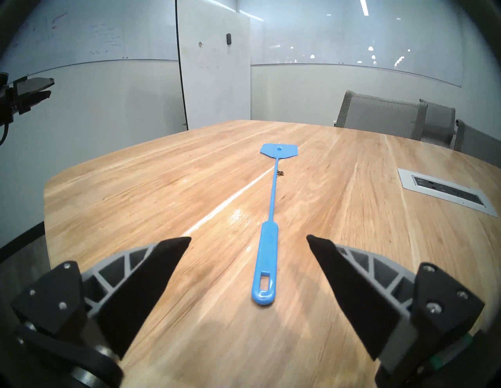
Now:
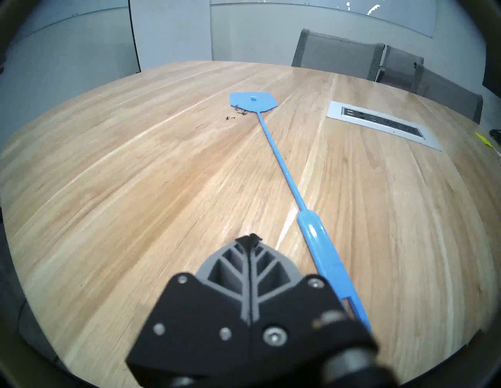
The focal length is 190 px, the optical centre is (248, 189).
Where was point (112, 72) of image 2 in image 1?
[160, 121]
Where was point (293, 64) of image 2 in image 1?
[336, 124]
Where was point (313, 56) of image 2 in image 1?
[357, 117]
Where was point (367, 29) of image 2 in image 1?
[399, 84]
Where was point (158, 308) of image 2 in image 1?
on the gripper
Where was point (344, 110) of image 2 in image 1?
[415, 179]
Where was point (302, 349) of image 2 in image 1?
on the gripper
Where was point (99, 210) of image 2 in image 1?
[209, 302]
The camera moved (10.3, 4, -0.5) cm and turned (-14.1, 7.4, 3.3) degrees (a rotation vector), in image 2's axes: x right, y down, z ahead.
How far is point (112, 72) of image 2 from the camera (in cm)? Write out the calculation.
Same point in image 1: (160, 121)
Lens distortion: too large to triangulate
Estimated depth ~ 166.8 cm
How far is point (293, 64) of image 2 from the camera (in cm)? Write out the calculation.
Same point in image 1: (336, 124)
Lens distortion: too large to triangulate
Estimated depth ~ 102.0 cm
